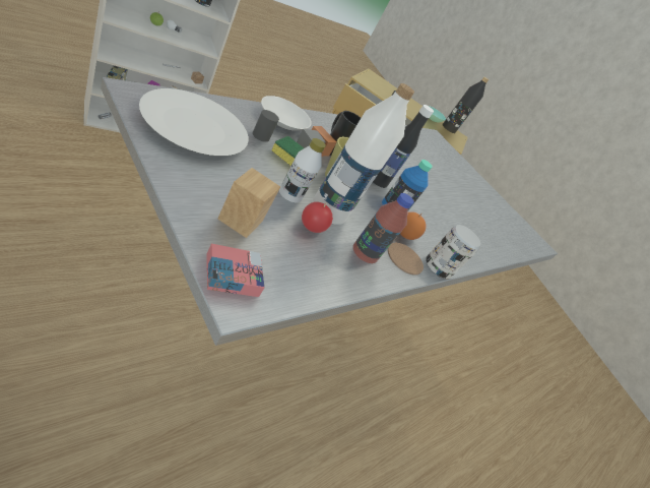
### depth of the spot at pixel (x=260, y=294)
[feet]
About 2.3 ft.

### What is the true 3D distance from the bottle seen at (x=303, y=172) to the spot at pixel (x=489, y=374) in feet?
About 6.3 ft.

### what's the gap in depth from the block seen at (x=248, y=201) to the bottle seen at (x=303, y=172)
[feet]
About 0.5 ft.

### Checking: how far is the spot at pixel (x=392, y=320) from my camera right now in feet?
About 7.5 ft.

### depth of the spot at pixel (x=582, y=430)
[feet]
About 7.9 ft.

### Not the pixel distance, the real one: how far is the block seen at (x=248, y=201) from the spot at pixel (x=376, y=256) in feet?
About 1.0 ft.

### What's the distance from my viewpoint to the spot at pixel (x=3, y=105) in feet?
About 6.7 ft.

